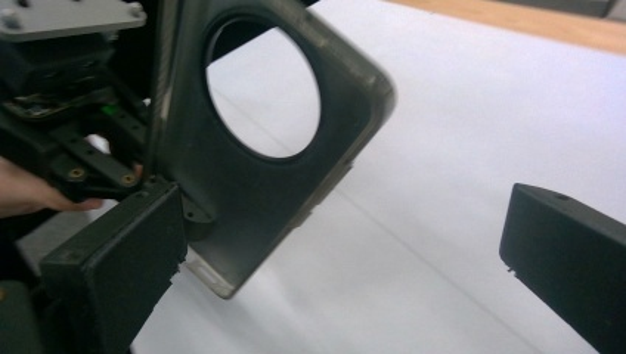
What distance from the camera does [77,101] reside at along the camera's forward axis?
0.172 metres

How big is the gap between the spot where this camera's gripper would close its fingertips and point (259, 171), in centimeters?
3.8

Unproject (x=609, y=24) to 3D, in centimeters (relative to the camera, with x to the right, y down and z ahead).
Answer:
(35.4, -18.2, 38.2)

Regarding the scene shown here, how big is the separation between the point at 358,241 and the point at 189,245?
0.412 feet

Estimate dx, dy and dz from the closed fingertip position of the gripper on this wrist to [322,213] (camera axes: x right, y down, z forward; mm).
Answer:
(0, 25, 163)

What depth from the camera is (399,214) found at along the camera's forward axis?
0.259m

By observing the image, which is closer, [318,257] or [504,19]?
[318,257]

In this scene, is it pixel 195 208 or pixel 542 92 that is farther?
pixel 542 92

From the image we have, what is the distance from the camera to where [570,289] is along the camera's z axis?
0.068 meters

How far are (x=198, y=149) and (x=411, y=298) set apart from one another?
16.7 cm

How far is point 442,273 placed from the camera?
0.222m

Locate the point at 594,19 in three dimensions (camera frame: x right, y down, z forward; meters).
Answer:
(0.349, -0.194, 0.396)

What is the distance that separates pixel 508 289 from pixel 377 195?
0.115 m

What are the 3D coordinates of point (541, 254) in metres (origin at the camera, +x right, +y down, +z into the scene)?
(0.053, 0.018, 0.074)

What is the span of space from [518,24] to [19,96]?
0.522 meters

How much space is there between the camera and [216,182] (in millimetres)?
148

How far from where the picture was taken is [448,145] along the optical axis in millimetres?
292

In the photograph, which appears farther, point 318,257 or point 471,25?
point 471,25

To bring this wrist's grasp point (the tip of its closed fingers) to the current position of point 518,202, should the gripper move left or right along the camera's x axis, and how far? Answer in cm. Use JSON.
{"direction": "right", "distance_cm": 4.3}

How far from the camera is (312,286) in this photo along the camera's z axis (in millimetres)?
236

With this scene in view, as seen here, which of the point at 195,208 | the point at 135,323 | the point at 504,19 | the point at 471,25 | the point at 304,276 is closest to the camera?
the point at 135,323

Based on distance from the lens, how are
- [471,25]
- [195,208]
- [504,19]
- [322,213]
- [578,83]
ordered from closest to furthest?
[195,208] < [322,213] < [578,83] < [471,25] < [504,19]

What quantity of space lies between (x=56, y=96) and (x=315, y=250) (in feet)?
0.625

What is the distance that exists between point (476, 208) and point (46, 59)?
27.9 cm

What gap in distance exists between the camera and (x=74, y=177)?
15.3cm

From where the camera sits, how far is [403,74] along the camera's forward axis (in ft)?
1.223

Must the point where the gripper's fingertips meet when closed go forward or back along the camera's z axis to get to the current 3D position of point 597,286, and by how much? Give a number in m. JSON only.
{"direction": "back", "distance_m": 0.050}
